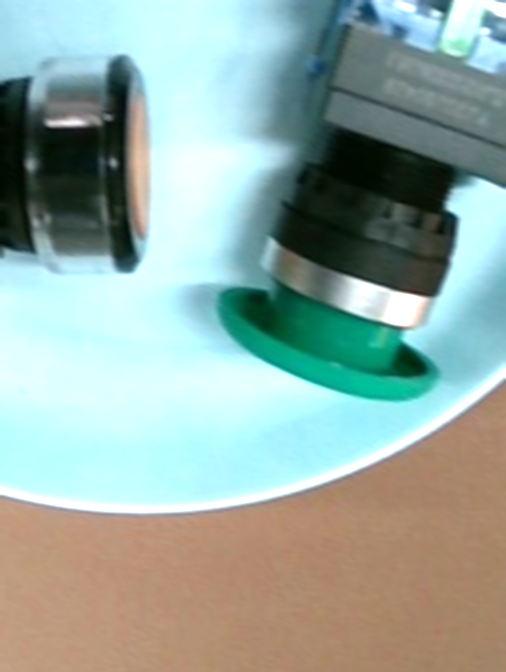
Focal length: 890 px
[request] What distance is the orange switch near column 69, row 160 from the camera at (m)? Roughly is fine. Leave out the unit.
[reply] 0.12
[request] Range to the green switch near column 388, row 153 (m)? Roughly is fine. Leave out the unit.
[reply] 0.13
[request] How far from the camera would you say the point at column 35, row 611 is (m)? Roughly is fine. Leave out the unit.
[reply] 0.19
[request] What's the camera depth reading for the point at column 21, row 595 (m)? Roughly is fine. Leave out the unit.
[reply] 0.19
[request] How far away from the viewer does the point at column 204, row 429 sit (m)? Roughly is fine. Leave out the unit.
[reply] 0.17
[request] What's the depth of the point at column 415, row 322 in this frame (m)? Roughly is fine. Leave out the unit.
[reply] 0.14
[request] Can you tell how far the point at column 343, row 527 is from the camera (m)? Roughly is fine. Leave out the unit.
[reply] 0.18
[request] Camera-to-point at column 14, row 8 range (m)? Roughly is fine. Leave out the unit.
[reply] 0.15
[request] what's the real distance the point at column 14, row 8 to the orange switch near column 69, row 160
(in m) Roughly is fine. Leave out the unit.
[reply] 0.04
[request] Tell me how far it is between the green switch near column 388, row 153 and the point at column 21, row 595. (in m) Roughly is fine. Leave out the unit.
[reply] 0.12
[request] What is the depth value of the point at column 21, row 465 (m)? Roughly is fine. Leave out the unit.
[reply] 0.16
